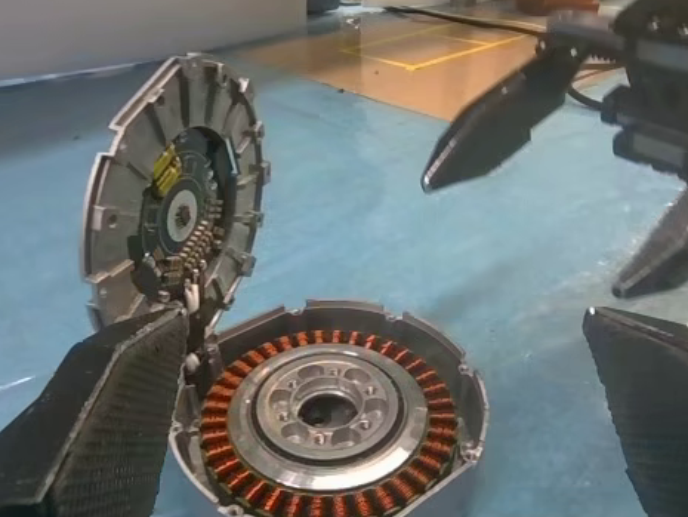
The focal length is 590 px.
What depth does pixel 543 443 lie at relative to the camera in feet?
0.663

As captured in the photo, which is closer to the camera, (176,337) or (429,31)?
(176,337)

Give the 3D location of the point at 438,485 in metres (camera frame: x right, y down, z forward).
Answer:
(0.024, 0.058, 0.148)

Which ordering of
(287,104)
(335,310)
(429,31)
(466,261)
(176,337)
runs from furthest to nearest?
(429,31), (287,104), (466,261), (335,310), (176,337)

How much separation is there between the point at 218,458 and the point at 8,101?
520 mm

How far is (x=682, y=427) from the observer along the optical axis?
0.253 feet

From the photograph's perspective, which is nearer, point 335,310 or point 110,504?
point 110,504

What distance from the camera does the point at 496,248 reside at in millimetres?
315

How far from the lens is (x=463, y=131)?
20.3 cm

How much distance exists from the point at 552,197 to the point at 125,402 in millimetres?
339

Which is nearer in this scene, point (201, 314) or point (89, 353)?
point (89, 353)

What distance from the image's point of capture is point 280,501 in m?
0.152

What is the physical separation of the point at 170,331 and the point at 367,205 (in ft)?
0.883

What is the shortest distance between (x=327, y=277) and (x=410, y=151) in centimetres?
18.1

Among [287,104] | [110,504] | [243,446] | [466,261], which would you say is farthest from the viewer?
[287,104]

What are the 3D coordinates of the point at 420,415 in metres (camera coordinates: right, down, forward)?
(0.024, 0.048, 0.176)

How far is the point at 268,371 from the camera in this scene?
0.622 feet

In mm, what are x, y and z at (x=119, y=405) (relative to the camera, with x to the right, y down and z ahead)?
(-29, 19, 75)

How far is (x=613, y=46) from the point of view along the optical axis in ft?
0.649

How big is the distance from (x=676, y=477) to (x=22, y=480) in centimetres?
8.1

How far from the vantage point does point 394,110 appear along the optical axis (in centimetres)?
51.7

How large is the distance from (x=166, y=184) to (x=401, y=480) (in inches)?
4.08

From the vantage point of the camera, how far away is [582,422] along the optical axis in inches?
8.28
